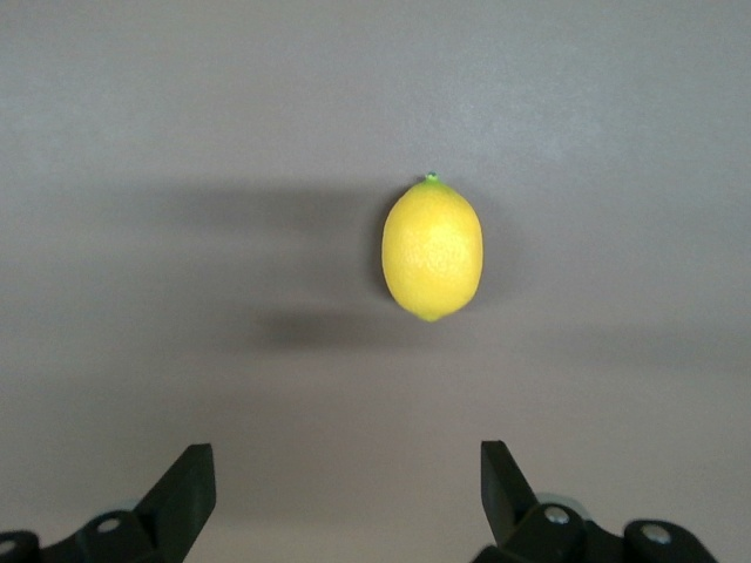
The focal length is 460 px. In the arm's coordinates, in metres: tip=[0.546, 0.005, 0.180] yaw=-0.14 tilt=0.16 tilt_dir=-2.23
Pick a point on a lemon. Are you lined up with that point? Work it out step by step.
Lemon: pixel (431, 249)
Going straight down, the gripper lands at: (379, 304)
Error right in the image ≈ 0.034 m
Error up in the image ≈ 0.052 m
Image right, in the arm's axes = (cos(yaw), sin(yaw)) = (cos(-0.14), sin(-0.14)) = (0.990, -0.140)
Image up, in the arm's axes = (-sin(yaw), cos(yaw)) = (0.140, 0.990)
Move = error right · image right + error up · image up = 0.034 · (0.990, -0.140) + 0.052 · (0.140, 0.990) = (0.041, 0.047) m
Goal = tip + move = (0.546, 0.005) + (0.041, 0.047) = (0.587, 0.052) m
Distance to move = √(0.041² + 0.047²) = 0.062 m
Lined up (within 0.02 m)? 0.062 ≥ 0.02, so no
